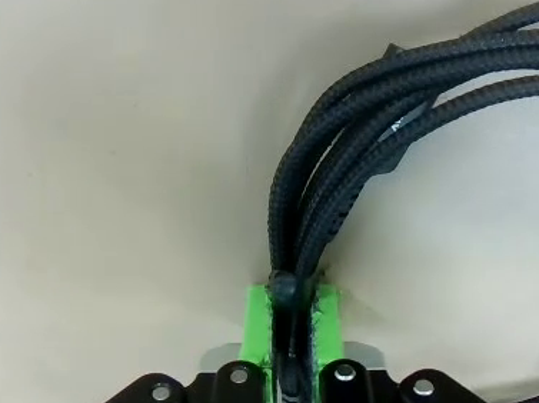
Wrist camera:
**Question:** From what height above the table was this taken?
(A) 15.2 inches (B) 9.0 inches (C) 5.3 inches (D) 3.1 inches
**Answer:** (C) 5.3 inches

